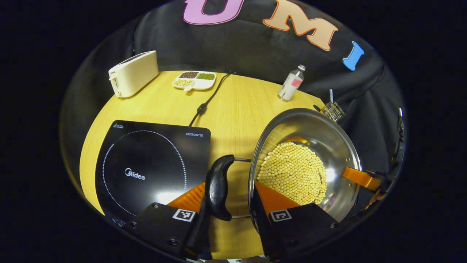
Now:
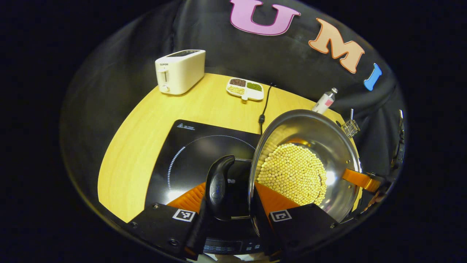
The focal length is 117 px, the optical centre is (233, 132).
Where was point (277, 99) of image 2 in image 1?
[232, 87]
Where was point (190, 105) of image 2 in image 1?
[136, 105]
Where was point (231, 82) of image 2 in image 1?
[181, 75]
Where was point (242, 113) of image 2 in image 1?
[182, 106]
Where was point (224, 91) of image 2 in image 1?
[171, 86]
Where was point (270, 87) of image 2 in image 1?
[226, 75]
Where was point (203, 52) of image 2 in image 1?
[153, 52]
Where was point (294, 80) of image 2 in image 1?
[257, 65]
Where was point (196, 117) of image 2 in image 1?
[138, 116]
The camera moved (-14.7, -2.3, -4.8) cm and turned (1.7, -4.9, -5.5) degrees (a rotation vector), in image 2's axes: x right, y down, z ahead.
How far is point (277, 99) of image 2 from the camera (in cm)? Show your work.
Match in image 1: (232, 87)
Lens distortion: too large to triangulate
Depth by eye ≈ 48.8 cm
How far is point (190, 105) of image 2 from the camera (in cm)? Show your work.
Match in image 1: (136, 105)
Lens distortion: too large to triangulate
Depth by eye ≈ 36.3 cm
